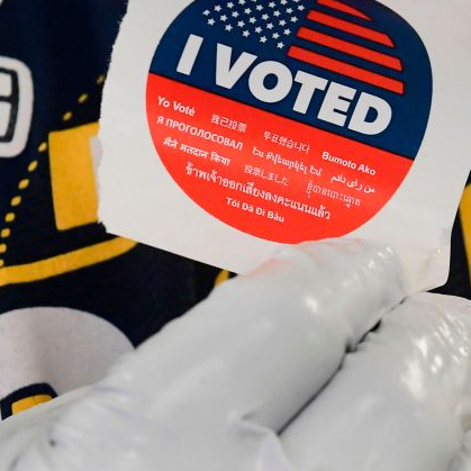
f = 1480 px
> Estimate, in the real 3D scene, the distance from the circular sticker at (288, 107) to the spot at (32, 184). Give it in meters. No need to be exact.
0.06
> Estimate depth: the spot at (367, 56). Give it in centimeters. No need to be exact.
26
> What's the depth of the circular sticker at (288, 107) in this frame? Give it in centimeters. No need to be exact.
26
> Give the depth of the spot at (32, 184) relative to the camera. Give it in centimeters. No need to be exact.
29
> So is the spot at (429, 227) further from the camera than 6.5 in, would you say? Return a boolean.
True
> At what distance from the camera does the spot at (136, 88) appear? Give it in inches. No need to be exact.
10
